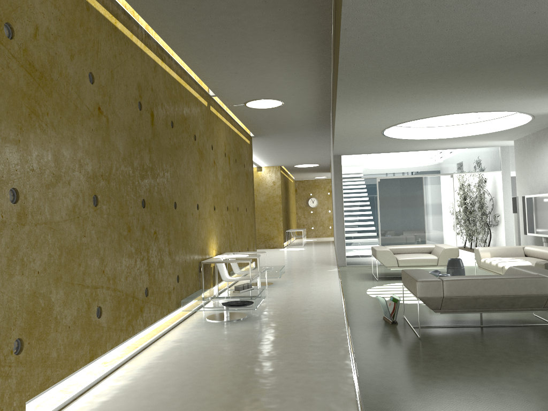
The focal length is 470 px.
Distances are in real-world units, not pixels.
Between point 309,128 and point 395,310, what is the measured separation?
6509 millimetres

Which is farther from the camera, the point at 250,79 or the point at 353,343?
the point at 250,79

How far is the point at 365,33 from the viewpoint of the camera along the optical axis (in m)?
3.82

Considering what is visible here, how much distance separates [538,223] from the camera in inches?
346

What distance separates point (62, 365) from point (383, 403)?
219 centimetres

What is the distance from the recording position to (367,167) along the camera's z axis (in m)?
11.5

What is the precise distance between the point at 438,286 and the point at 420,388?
4.86 feet

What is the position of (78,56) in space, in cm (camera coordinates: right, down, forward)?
(-151, -115, 367)

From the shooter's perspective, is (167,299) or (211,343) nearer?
(211,343)

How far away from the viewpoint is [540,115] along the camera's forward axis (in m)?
7.58

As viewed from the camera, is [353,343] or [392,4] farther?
[353,343]

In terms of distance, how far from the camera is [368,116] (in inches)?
279

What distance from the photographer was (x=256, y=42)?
552cm

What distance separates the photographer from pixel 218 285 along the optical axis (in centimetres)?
762

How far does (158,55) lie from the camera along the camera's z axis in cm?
547

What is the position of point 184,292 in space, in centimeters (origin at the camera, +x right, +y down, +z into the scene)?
(-114, 111, 605)

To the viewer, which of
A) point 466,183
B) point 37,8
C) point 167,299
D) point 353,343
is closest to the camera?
point 37,8

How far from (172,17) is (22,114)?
230cm

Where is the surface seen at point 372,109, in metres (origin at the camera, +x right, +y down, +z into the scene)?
(1.38, -1.34, 6.62)

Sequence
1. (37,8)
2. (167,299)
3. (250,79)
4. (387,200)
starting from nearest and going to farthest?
1. (37,8)
2. (167,299)
3. (250,79)
4. (387,200)

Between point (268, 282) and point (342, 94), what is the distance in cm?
445

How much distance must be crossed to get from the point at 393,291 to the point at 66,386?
531 cm

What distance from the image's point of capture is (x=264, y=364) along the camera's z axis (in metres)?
4.05
